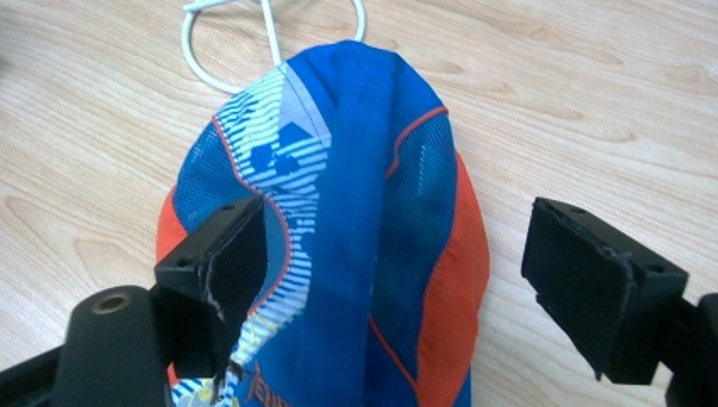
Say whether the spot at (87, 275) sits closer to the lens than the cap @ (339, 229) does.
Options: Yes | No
No
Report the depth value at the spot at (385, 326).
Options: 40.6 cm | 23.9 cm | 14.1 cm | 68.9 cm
14.1 cm
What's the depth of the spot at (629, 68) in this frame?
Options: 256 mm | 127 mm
256 mm
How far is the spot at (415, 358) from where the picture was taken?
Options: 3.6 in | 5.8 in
5.8 in
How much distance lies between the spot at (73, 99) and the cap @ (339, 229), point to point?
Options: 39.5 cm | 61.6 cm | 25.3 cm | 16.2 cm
25.3 cm
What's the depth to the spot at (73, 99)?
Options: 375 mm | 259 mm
259 mm
